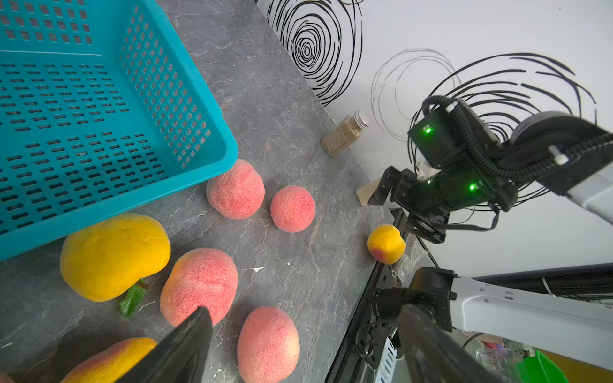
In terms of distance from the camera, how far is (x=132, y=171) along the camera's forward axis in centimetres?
26.4

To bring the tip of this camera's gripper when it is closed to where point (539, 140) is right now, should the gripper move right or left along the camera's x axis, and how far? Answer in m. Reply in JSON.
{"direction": "right", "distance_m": 0.228}

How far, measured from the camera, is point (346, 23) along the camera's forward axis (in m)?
0.533

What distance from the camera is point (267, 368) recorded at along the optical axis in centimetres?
22.3

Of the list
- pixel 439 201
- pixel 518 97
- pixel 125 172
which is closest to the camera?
pixel 125 172

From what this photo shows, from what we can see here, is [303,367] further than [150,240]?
Yes

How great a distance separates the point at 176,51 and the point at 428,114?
0.304 m

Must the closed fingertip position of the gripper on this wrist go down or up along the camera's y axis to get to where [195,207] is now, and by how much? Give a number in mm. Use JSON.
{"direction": "up", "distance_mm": 32}

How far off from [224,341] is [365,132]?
0.566 m

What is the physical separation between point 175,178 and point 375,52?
542mm

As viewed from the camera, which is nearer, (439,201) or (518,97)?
(439,201)

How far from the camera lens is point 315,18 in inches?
22.38

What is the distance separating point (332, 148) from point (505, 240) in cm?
49.8

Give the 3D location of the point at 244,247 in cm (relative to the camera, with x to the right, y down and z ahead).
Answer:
(-8.9, 7.6, 32.1)

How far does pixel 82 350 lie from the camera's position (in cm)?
19.4

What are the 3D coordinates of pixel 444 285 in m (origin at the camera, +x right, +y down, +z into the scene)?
(0.222, 0.136, 0.339)

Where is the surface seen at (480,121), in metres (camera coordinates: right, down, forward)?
(0.206, -0.079, 0.250)

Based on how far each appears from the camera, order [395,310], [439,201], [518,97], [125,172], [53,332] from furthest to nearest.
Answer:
[518,97] → [395,310] → [439,201] → [125,172] → [53,332]

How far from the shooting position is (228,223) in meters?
0.318

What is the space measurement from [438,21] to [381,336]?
604 millimetres

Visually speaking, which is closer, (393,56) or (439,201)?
(439,201)

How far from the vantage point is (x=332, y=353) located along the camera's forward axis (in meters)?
0.348

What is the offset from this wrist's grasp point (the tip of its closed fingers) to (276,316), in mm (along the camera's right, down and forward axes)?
(-35, 91, 169)

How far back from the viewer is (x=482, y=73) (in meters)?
0.440

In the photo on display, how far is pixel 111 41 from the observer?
0.907ft

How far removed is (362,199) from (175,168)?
1.324ft

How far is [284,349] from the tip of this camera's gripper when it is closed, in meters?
0.181
